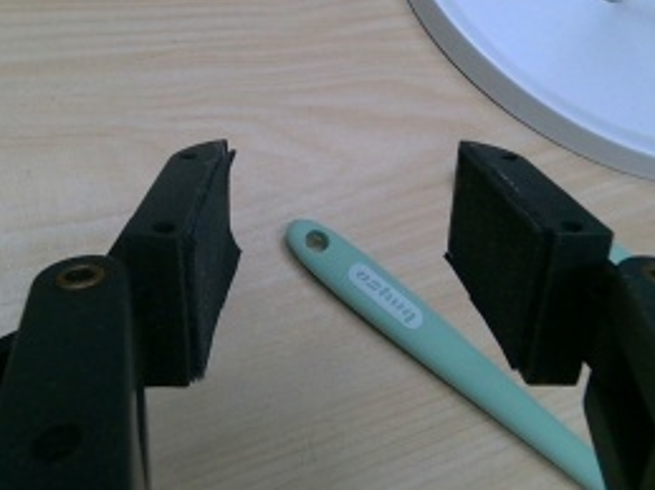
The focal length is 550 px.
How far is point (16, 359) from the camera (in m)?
0.058
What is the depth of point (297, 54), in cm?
20.3
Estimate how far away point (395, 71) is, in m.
0.210
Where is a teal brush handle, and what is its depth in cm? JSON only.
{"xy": [365, 286], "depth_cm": 15.2}
